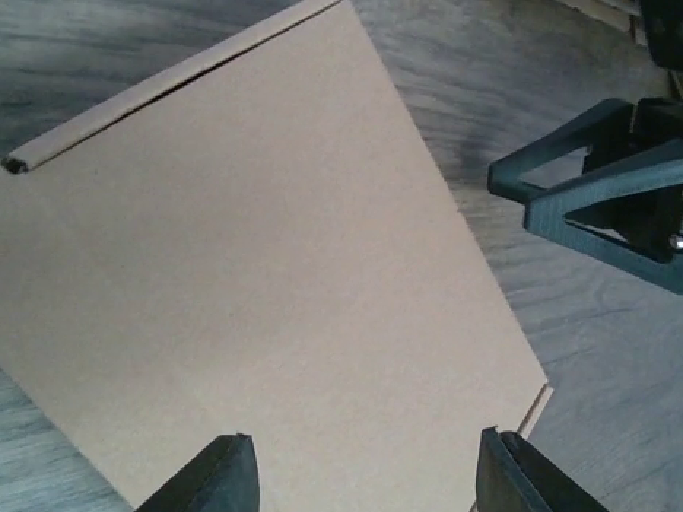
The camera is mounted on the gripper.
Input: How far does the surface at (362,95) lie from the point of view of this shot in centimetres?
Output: 20.9
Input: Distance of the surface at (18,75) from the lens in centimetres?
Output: 17.2
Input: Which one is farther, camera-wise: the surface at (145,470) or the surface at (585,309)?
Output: surface at (585,309)
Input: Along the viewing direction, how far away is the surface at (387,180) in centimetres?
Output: 21.2
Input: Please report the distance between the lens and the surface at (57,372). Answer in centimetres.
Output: 13.1
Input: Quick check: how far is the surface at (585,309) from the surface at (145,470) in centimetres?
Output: 29.6
